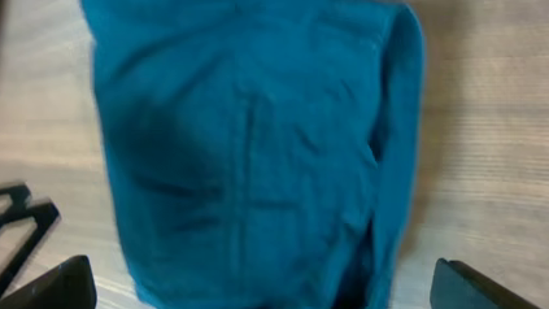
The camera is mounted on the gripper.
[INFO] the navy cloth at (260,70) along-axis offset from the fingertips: 7.3 in
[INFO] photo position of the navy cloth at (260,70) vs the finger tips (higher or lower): higher
